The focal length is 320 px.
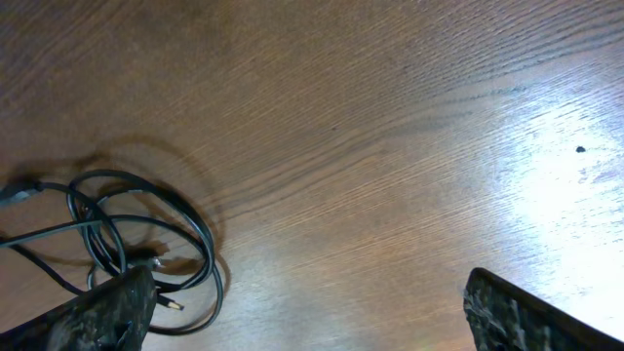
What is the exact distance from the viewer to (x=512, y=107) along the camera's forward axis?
21.0 cm

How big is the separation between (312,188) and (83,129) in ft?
0.64

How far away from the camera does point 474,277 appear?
0.09m

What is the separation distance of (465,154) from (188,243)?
255 mm

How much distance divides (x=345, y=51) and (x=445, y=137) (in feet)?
0.31

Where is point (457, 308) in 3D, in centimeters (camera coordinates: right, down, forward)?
(14.2, 12.9, 30.1)

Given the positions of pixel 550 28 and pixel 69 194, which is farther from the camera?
pixel 69 194

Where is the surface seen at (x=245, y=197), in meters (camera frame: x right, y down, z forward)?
(-0.055, 0.020, 0.270)

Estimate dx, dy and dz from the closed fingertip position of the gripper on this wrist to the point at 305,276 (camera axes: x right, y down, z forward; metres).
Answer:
(-0.003, 0.064, 0.211)

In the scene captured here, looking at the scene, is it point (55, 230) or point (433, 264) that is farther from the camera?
point (55, 230)

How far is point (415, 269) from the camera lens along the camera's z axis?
28.5cm

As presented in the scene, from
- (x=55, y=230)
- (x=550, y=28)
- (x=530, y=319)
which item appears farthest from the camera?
(x=55, y=230)

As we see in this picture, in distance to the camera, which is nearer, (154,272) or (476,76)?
(476,76)

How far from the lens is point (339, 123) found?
0.756ft

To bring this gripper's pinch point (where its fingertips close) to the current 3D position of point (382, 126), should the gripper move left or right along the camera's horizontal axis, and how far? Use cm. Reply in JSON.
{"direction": "right", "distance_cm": 5.3}

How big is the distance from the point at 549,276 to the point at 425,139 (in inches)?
6.81

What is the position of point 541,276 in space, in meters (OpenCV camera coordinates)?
(0.202, 0.089, 0.272)

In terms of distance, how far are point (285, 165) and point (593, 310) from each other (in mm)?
305

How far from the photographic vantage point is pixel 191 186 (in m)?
0.27

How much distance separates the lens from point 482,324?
0.284 ft

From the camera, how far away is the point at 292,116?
0.23 m

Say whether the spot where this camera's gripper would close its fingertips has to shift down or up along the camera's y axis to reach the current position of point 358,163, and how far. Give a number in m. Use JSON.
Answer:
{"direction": "up", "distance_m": 0.043}

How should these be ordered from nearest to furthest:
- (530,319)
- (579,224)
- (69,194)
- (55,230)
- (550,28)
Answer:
(530,319) → (550,28) → (579,224) → (69,194) → (55,230)

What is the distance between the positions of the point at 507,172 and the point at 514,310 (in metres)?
0.19

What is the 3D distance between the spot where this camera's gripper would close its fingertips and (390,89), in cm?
16.1

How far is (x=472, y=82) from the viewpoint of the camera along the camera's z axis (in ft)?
0.68

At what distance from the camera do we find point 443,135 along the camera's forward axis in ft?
0.74
